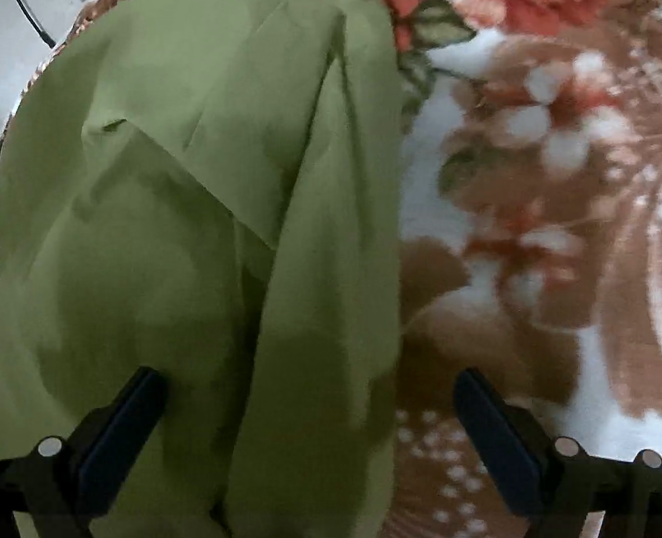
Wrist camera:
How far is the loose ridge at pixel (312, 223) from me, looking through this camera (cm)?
11.2

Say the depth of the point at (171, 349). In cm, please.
10.6

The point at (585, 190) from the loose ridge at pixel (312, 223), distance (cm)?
10.3

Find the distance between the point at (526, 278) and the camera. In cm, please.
11.3

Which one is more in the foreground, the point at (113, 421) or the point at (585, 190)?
point at (113, 421)

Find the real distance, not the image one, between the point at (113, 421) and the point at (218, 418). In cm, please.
3.7

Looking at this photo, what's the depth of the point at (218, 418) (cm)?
10.3

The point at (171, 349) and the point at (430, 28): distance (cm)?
19.2

